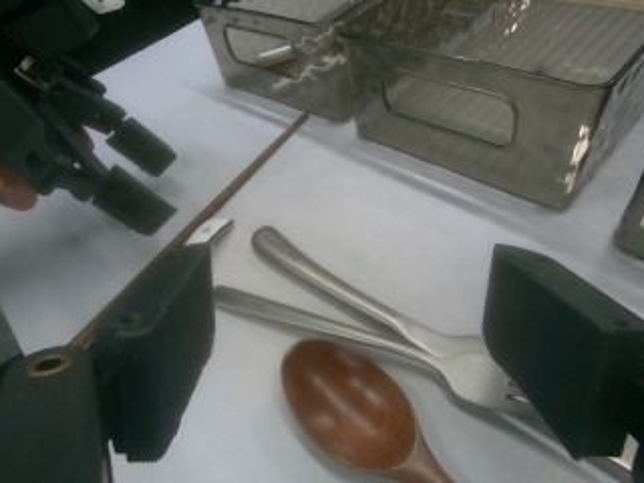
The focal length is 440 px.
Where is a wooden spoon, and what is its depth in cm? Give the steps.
Location: (347, 401)
Edges: (330, 456), (400, 386)
Size in pixels = sqrt((400 - 330)^2 + (456 - 386)^2) = 99 px
Physical size: about 3.9 cm
Distance = focal length * physical size / size in pixels = 440 * 3.9 / 99 = 17.3 cm
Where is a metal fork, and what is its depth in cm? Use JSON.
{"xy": [337, 292], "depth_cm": 23.1}
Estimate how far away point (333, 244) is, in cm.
25.7
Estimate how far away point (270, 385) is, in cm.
20.6
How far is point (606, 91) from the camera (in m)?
0.186
